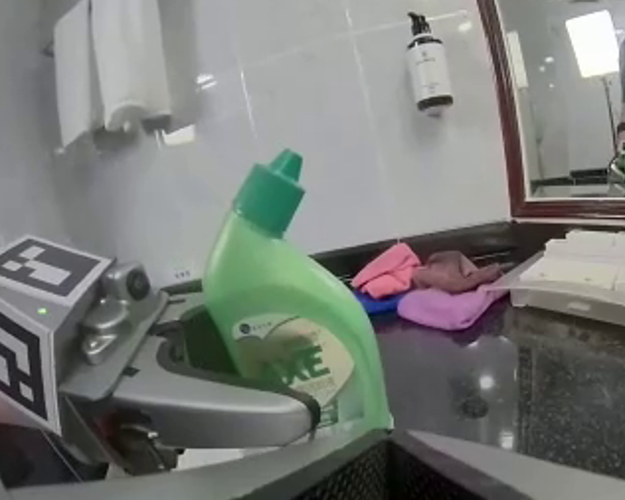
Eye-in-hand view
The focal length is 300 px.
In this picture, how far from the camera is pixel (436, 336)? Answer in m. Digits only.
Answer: 0.359
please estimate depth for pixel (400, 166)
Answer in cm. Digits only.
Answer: 53.3
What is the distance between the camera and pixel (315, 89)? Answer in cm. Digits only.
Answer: 54.6
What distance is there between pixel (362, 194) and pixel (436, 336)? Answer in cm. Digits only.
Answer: 31.3
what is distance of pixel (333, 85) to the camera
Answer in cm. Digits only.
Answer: 53.5
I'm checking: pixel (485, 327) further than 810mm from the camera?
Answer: no
